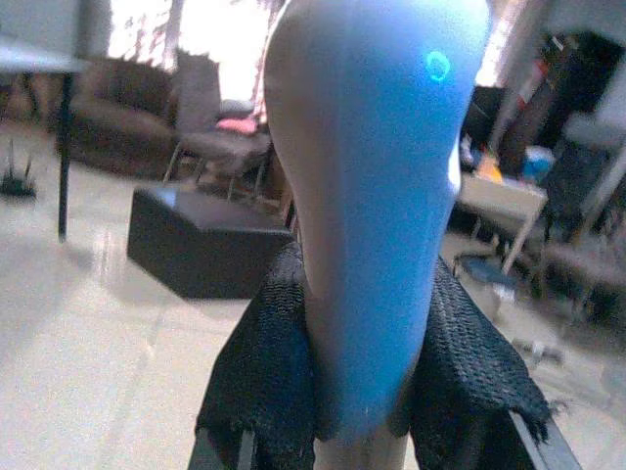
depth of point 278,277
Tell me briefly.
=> It's roughly 6.9 cm from the lens.
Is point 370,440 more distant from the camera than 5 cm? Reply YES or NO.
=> YES
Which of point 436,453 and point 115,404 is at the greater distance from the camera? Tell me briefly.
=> Point 115,404 lies farther out.
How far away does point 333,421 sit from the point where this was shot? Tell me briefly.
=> Estimated at 6.7 cm.
